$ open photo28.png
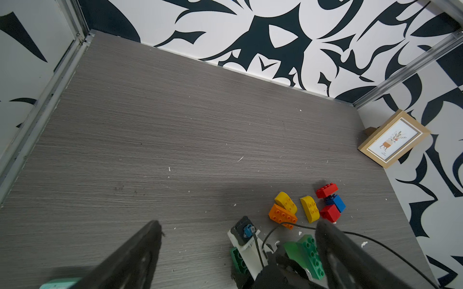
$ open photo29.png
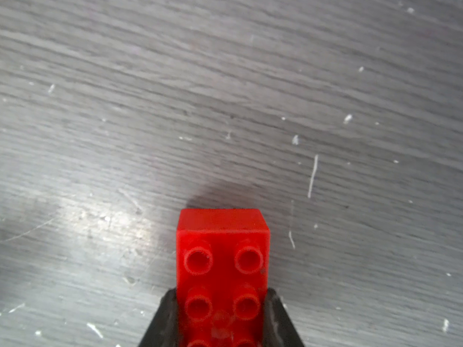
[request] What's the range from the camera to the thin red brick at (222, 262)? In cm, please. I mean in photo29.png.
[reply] 8.1 cm.
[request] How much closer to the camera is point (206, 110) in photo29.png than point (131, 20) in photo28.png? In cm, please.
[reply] 38.3 cm.
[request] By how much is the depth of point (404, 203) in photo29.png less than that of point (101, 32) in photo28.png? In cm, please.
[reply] 38.1 cm.
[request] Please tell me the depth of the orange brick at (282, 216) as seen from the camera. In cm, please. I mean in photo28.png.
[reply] 39.9 cm.
